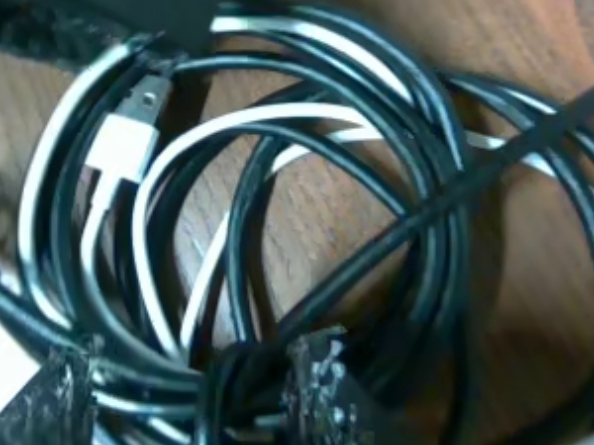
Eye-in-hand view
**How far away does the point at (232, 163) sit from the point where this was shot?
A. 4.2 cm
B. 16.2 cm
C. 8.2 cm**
B. 16.2 cm

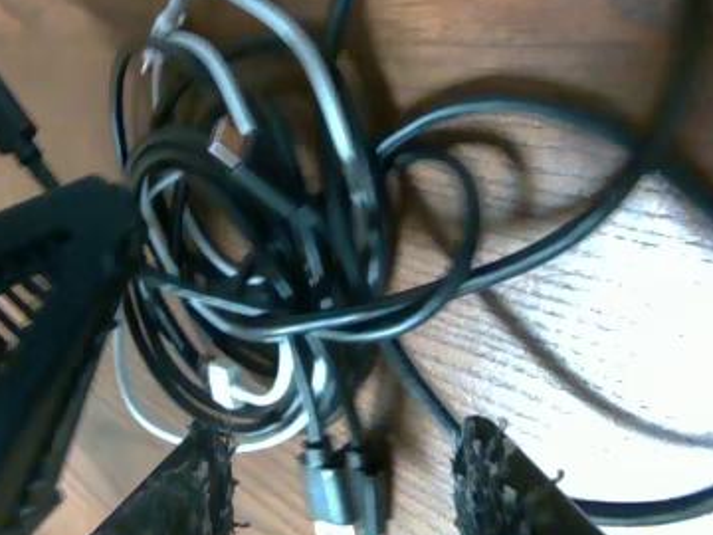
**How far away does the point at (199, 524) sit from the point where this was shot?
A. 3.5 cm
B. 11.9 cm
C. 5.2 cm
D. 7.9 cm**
D. 7.9 cm

